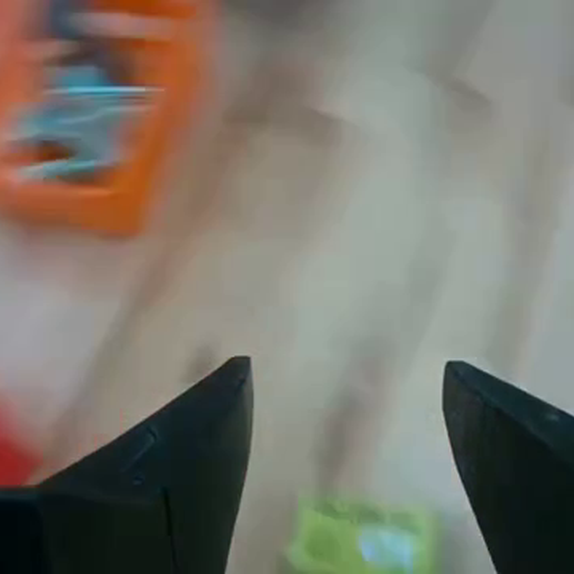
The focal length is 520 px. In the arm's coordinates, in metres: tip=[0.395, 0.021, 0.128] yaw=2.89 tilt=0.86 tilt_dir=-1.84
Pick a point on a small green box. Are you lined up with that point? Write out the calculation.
Small green box: pixel (356, 536)
Spot straight below the gripper: (320, 484)
Error right in the picture ~ 0.015 m
Error up in the picture ~ -0.021 m
Picture right, in the arm's axes = (cos(yaw), sin(yaw)) = (cos(2.89), sin(2.89)) = (-0.969, 0.249)
Picture up, in the arm's axes = (-sin(yaw), cos(yaw)) = (-0.249, -0.969)
Move = error right * picture right + error up * picture up = 0.015 * (-0.969, 0.249) + (-0.021) * (-0.249, -0.969) = (-0.009, 0.024) m
Goal = tip + move = (0.395, 0.021) + (-0.009, 0.024) = (0.386, 0.045) m
Length of the move = sqrt((-0.009)**2 + 0.024**2) = 0.026 m
Lined up (within 0.02 m)? 0.026 >= 0.02, so no
